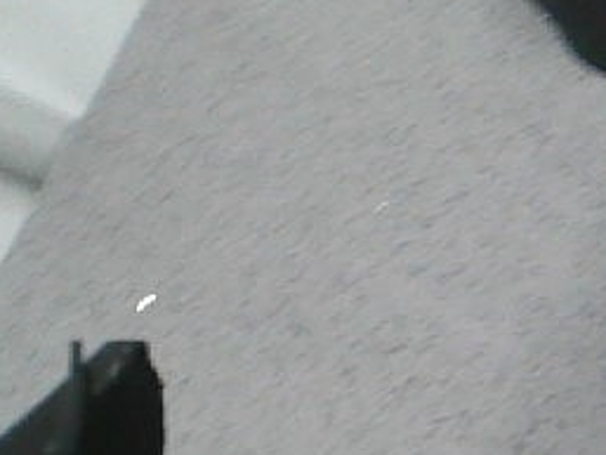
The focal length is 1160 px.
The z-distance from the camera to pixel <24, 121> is 0.611 m.
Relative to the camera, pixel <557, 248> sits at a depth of 0.461 m.
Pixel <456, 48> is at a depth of 0.516 m.
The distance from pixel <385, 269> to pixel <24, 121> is 0.219 m.
